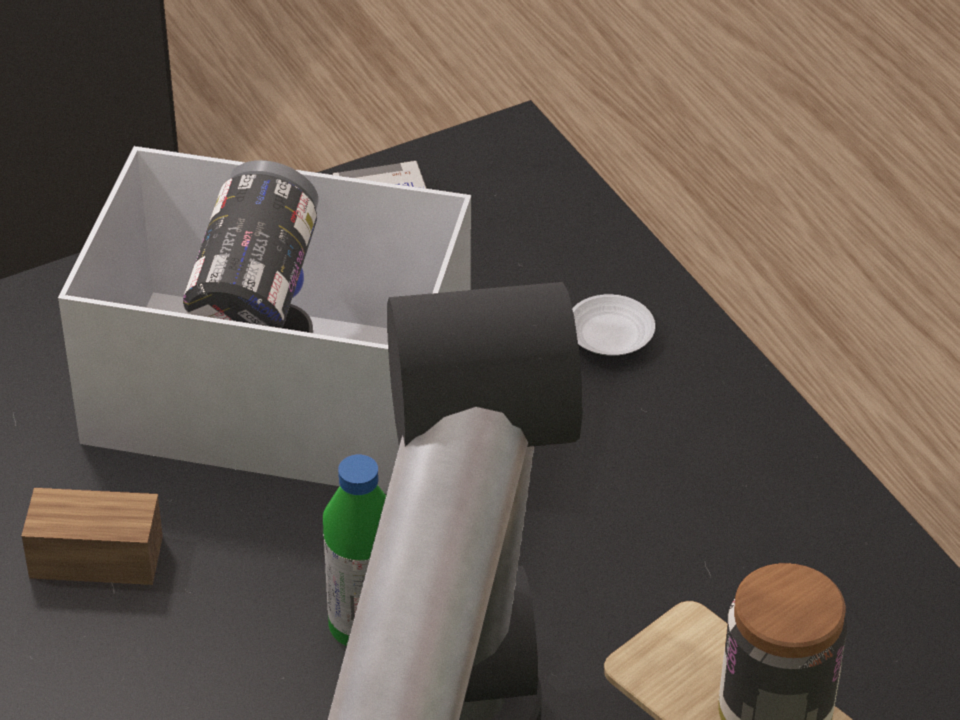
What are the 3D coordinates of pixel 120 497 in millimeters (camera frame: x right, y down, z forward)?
(-293, 112, 2039)

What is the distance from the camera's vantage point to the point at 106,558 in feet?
6.628

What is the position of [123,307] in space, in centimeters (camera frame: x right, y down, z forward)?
(-28.9, -4.3, 202.9)

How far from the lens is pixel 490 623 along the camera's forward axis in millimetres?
1775

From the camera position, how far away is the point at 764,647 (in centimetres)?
160.4

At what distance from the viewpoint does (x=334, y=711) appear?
4.786ft

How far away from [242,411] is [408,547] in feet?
2.106

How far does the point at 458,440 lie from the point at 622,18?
2605 millimetres

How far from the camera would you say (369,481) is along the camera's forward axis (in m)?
1.882

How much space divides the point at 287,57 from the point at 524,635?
222.2 centimetres

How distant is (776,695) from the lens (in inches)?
64.03

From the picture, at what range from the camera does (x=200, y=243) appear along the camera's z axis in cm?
223.5

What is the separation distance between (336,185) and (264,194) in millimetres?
101

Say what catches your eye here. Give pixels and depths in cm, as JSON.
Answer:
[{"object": "block", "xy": [92, 536], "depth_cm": 200.8}]

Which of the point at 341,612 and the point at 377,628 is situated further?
the point at 341,612

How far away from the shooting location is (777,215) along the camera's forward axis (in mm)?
3654

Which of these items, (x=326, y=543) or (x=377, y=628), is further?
(x=326, y=543)

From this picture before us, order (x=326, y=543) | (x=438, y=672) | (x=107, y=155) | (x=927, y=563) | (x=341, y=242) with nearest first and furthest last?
(x=438, y=672), (x=326, y=543), (x=927, y=563), (x=341, y=242), (x=107, y=155)
